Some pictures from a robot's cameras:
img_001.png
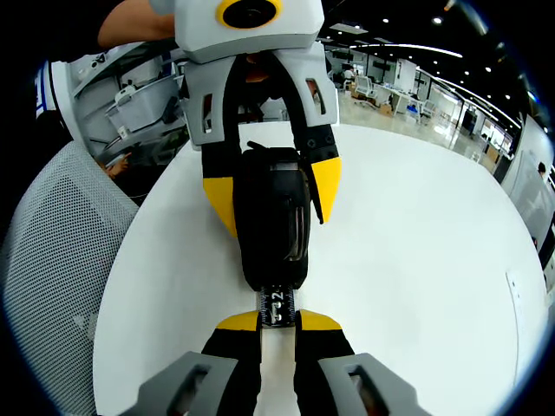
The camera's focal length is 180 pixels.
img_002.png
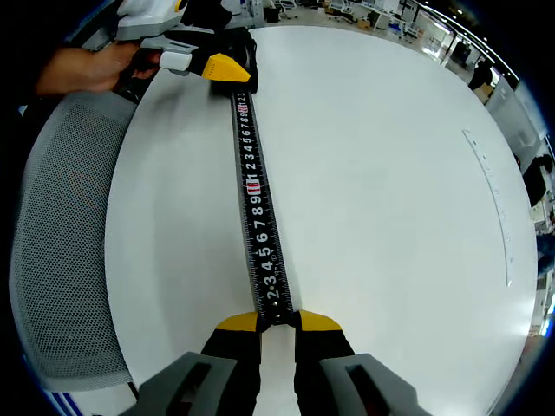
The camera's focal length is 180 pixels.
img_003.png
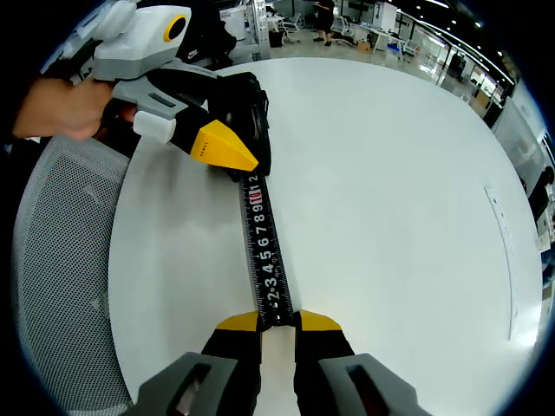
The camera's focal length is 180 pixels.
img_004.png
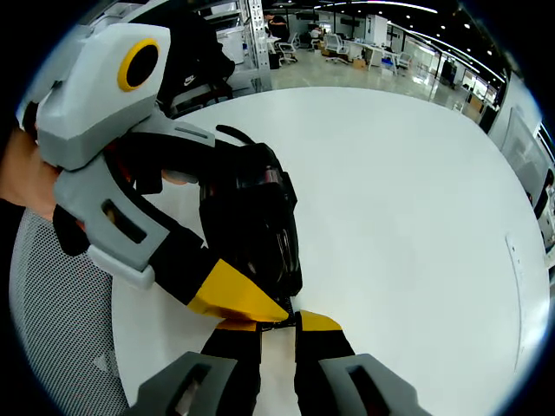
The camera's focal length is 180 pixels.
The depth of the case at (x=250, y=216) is 8.7 cm.
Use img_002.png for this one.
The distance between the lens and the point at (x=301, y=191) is 14.7 cm.
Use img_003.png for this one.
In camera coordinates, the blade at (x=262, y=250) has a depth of 12.0 cm.
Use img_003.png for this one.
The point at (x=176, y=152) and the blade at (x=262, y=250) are 17.9 cm apart.
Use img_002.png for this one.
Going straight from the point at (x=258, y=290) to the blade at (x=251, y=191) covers 6.8 cm.
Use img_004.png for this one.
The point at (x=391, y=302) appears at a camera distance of 12.0 cm.
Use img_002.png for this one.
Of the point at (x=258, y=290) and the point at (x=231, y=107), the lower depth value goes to the point at (x=258, y=290).
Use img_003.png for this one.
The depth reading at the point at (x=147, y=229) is 15.9 cm.
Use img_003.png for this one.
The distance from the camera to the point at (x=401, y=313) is 11.7 cm.
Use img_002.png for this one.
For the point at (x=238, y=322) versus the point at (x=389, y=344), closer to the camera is the point at (x=238, y=322).
